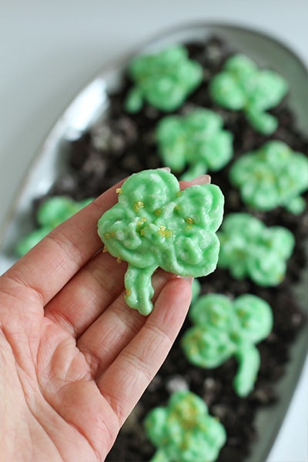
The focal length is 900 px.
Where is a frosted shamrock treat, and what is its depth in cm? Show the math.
Location: (161, 230)
Edge pixels: (125, 298), (207, 184)
Size in the image = √((207 − 125)² + (298 − 184)²) = 140 px
Real size ≈ 5.4 cm
Depth = focal length × real size ÷ size in the image = 900 × 5.4 ÷ 140 = 34.7 cm
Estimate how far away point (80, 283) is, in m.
0.356
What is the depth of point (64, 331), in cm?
35.3
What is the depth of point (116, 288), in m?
0.359
